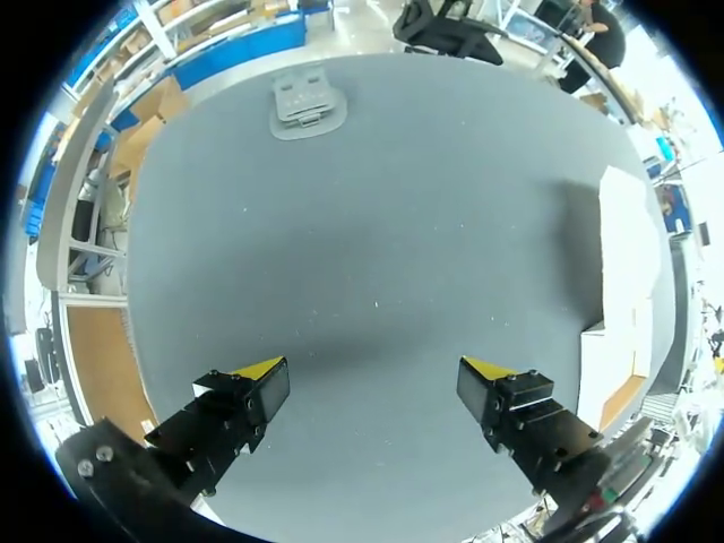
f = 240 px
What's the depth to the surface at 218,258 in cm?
18.4 centimeters

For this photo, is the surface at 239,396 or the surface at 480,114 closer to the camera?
the surface at 239,396

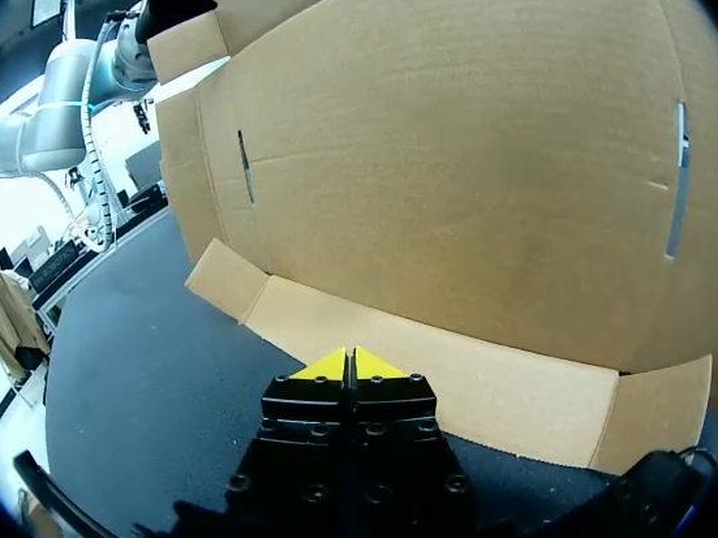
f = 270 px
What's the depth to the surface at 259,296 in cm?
17.1 centimeters

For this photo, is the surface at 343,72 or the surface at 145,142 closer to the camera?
the surface at 343,72

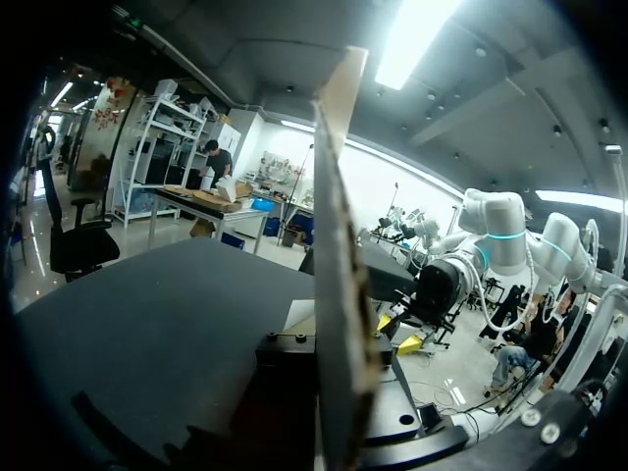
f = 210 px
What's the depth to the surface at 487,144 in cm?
267.9 centimeters

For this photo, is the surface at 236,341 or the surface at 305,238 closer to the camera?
the surface at 236,341

